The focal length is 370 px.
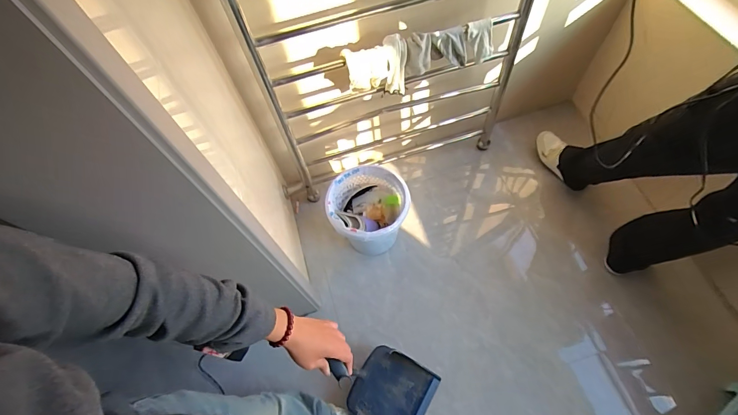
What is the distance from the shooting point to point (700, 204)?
37.80 inches

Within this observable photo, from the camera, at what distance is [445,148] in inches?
60.81

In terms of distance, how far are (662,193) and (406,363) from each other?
945mm

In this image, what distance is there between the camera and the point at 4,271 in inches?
9.19

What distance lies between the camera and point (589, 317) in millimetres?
1315

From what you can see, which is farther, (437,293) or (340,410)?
(437,293)

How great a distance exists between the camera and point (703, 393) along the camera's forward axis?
124.4 centimetres

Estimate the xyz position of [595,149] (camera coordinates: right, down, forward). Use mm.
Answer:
(730, -188, 1178)

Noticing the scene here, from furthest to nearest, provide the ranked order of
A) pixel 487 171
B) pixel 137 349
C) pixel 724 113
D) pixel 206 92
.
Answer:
pixel 487 171 → pixel 137 349 → pixel 206 92 → pixel 724 113

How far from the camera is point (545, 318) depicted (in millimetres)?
1225

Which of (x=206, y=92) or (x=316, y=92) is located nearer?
(x=206, y=92)

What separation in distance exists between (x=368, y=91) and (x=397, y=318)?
763 millimetres

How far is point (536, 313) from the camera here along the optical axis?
1.225 meters

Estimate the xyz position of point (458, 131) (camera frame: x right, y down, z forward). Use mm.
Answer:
(361, -306, 1475)

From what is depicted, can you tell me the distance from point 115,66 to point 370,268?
1.070m

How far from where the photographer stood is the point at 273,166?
1.371 metres

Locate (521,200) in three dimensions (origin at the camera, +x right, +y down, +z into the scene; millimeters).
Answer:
(957, -46, 2296)

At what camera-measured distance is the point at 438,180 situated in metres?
1.505

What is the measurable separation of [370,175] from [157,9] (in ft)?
2.432

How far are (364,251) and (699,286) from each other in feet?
3.490

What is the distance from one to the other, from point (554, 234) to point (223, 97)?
1309 millimetres

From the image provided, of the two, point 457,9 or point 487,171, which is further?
point 487,171

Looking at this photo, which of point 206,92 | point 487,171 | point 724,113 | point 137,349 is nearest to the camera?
point 724,113
